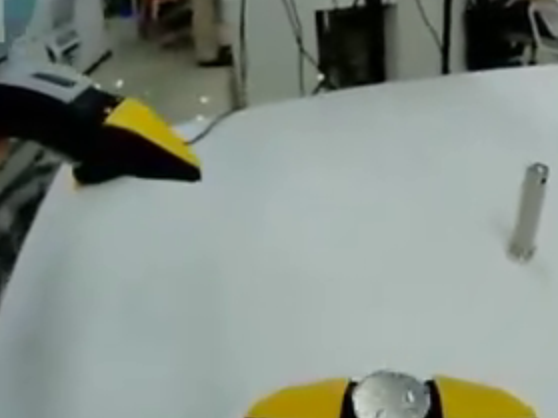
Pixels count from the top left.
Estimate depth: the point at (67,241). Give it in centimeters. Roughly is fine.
33 cm
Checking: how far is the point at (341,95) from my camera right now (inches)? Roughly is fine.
19 in
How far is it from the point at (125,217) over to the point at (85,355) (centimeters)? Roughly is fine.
14 cm
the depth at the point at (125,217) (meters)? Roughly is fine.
0.34 m
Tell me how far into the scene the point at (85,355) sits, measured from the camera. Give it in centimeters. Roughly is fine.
23 cm
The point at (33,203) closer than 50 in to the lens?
yep
